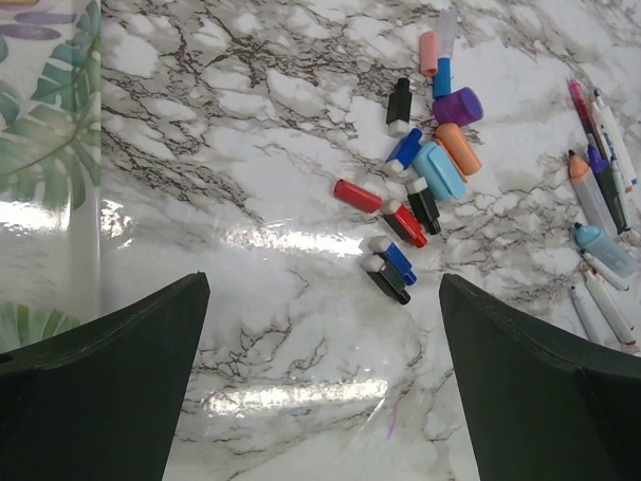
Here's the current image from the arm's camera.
Question: Is 28 centimeters more than the distance from the fingertips to the stubby purple cap at (x=459, y=108)? Reply YES or NO.
Answer: YES

Question: The pen at (x=603, y=298), the leaf-patterned tray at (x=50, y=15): which is nearer to the fingertips?
Answer: the leaf-patterned tray

